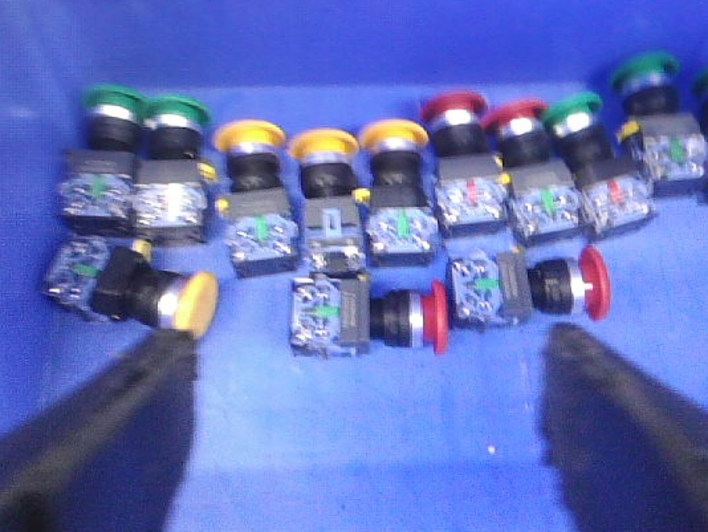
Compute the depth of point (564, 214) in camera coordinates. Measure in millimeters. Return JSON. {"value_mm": 339}
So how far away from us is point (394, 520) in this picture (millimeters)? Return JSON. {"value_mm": 314}
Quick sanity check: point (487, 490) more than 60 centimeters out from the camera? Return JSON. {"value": false}
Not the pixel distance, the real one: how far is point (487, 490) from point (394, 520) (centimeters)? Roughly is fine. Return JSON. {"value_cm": 5}
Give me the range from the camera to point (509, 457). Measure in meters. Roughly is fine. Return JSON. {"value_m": 0.32}
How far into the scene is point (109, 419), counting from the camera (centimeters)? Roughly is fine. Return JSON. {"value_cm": 8}
